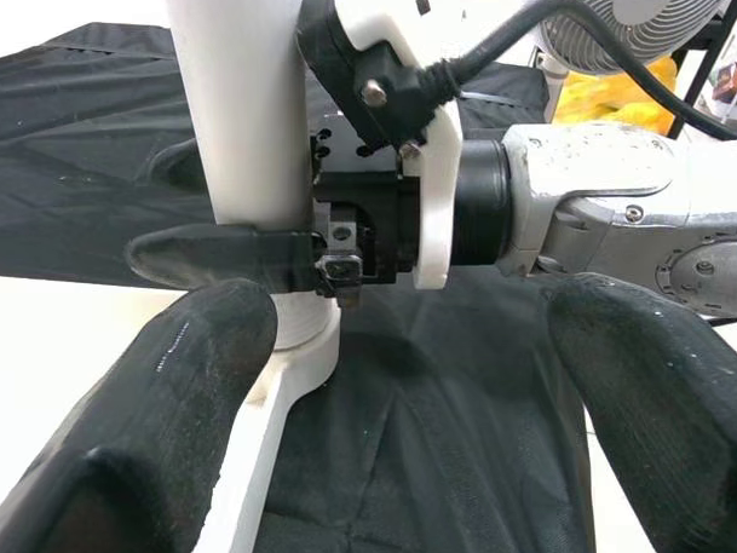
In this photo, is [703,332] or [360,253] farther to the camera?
[360,253]

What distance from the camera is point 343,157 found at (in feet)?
0.520

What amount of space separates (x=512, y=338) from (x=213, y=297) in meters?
0.225

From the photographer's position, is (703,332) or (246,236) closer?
(703,332)

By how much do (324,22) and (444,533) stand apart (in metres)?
0.196

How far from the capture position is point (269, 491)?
0.721ft

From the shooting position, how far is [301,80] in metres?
0.154

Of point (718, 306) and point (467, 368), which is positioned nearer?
point (718, 306)

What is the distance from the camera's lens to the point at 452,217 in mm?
159

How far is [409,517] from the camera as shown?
0.210 m

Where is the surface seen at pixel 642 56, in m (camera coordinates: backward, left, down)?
(-0.530, -0.300, -0.242)

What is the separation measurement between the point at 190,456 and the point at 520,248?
0.145 m

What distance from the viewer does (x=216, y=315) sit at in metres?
0.079

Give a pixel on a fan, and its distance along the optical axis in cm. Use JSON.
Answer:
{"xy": [635, 19], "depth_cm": 49.4}

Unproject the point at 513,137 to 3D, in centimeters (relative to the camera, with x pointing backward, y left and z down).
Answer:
(-17.8, -5.3, -5.1)

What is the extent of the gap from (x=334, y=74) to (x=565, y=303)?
0.271ft

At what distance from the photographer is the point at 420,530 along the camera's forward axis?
0.678 feet

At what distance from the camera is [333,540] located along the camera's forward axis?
8.05 inches
